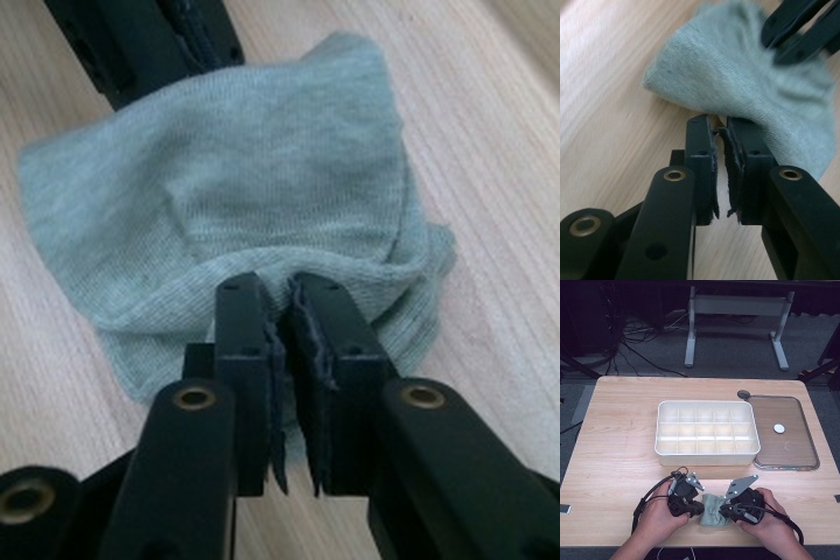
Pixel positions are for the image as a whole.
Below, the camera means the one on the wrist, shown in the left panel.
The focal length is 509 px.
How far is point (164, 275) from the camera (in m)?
0.095
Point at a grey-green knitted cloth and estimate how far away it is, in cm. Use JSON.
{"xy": [241, 185], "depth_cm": 9.1}
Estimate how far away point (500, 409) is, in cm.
11.5
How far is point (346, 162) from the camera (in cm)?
8.9
